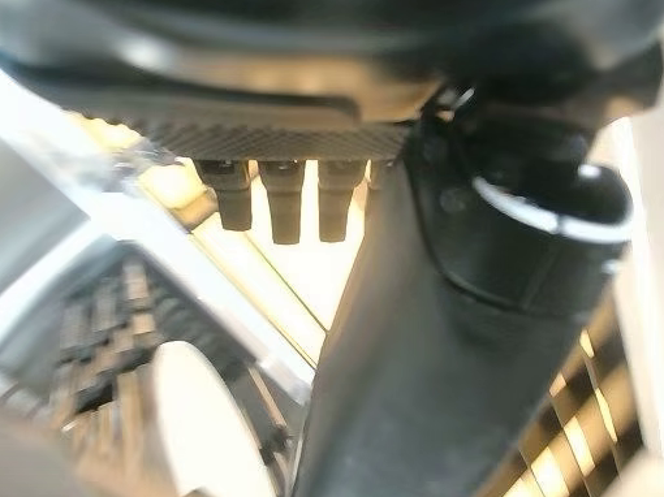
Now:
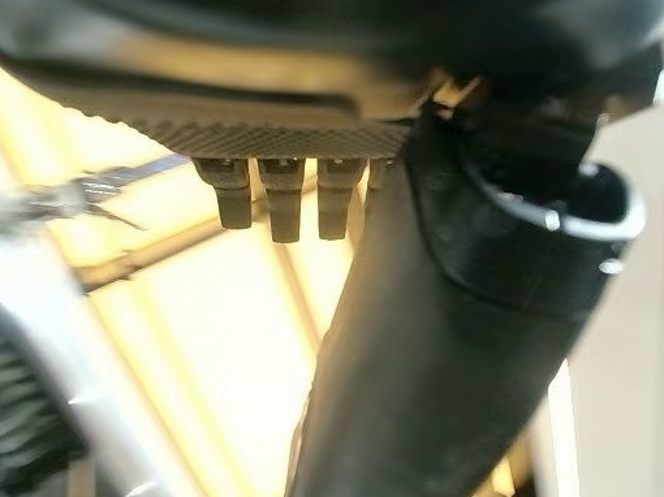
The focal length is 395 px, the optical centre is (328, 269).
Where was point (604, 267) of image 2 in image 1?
on the gripper
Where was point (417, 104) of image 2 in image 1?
on the gripper
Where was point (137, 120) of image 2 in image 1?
on the gripper
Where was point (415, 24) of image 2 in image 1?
on the gripper
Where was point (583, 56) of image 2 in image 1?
on the gripper
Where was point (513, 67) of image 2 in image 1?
on the gripper
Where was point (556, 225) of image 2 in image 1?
on the gripper
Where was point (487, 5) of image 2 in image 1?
on the gripper
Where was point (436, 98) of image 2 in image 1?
on the gripper
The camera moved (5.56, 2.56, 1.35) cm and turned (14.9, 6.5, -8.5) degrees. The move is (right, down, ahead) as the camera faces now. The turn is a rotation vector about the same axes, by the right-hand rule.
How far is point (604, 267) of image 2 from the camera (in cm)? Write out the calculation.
In image 1: it moves with the camera, so can't triangulate
Depth by eye ≈ 5.0 cm
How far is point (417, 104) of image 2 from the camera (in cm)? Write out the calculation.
In image 1: it moves with the camera, so can't triangulate
Depth by eye ≈ 5.8 cm
